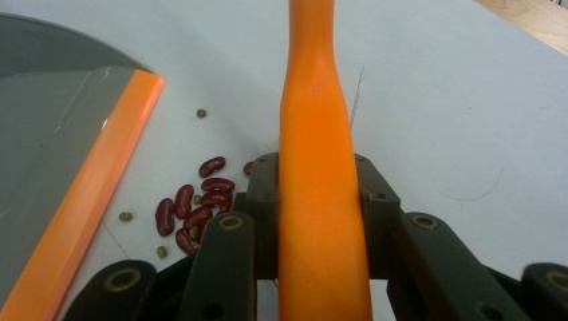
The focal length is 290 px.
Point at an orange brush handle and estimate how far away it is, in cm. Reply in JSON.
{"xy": [322, 258], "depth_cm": 7.2}
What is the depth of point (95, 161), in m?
0.144
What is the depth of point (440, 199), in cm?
15.6
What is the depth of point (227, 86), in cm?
17.6
